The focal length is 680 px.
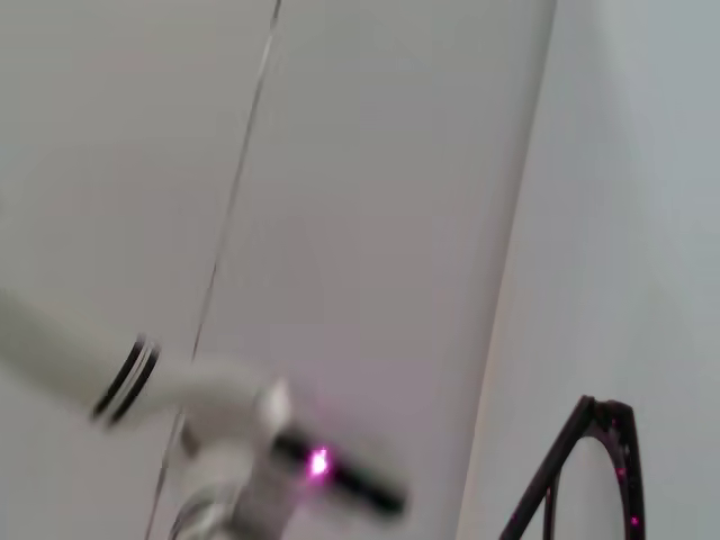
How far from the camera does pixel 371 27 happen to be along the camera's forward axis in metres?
0.815

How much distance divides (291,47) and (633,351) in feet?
1.615

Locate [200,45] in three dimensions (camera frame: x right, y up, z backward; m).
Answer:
(-0.182, 0.246, -0.747)

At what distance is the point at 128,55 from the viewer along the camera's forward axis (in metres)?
0.725

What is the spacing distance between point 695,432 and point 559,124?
0.420 m

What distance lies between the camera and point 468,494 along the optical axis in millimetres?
839

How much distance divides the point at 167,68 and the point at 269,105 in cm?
11.5

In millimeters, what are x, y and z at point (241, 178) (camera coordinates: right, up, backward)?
(-143, 106, -770)

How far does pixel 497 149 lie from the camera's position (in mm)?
877

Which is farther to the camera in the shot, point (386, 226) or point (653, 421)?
point (386, 226)

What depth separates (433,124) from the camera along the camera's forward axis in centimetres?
84.5

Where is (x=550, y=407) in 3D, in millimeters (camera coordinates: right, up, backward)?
(196, -146, -735)

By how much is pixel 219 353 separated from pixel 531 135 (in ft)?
1.597

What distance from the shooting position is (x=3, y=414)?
0.691 meters

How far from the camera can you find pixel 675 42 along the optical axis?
681 millimetres

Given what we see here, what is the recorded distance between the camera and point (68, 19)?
2.310ft

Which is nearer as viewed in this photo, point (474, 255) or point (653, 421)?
point (653, 421)

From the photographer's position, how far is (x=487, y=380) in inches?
33.77

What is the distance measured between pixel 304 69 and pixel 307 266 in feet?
0.746

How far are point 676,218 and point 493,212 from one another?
276mm
